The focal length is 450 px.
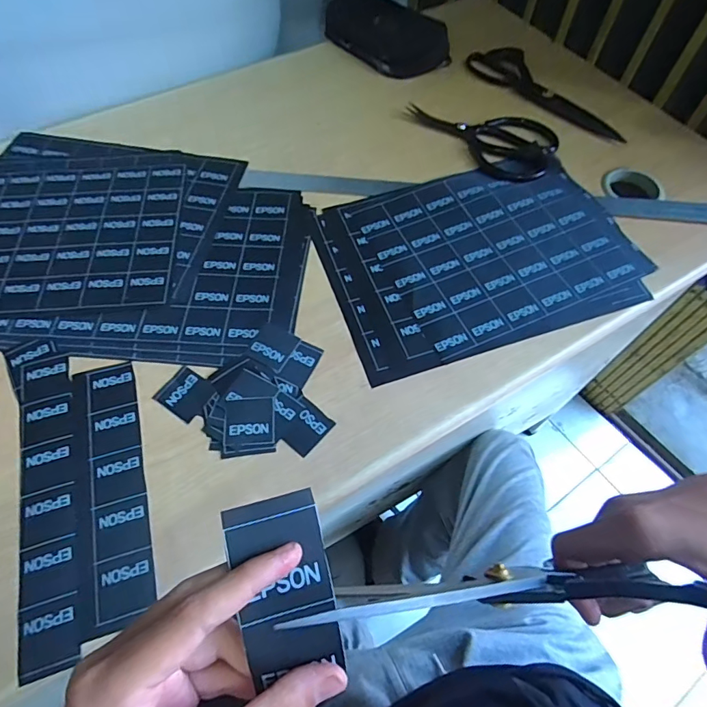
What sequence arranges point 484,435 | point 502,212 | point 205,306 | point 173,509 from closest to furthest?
point 173,509 < point 205,306 < point 502,212 < point 484,435

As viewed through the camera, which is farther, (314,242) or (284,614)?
(314,242)

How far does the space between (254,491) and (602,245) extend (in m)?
0.424

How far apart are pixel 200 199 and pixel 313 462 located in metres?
0.329

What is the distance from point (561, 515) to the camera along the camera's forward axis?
108.8cm

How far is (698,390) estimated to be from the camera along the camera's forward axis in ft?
4.102

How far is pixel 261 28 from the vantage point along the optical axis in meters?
0.708

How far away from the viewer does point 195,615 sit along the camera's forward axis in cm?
16.7

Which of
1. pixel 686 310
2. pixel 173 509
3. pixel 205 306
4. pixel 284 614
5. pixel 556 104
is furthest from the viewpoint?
pixel 686 310

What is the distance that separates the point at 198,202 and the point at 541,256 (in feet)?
1.240

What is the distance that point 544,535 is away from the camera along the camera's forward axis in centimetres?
57.4

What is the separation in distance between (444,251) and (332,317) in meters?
0.143

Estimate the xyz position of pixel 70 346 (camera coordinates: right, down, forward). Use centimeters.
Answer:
(-26.0, -0.7, 41.6)

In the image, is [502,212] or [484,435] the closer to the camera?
[502,212]

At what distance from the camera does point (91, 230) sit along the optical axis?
48.4cm

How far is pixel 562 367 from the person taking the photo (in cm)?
73.6

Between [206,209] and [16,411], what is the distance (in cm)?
27.0

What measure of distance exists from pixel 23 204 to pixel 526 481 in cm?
71.8

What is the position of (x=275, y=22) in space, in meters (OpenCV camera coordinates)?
(-0.123, -0.519, 0.711)

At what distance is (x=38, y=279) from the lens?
451 millimetres

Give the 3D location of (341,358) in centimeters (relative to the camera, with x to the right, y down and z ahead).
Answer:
(-1.1, 0.5, 41.3)

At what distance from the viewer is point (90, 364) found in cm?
40.8

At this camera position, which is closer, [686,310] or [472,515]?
[472,515]
